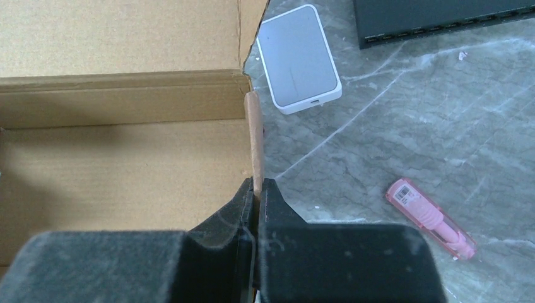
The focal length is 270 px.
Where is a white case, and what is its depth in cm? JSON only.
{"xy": [299, 69], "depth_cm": 27.9}
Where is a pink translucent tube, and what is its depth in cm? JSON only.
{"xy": [409, 200], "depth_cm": 24.4}
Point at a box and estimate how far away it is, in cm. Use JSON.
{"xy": [129, 156], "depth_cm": 17.7}
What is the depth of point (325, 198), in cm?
27.6
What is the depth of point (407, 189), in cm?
24.6
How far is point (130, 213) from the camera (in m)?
0.171
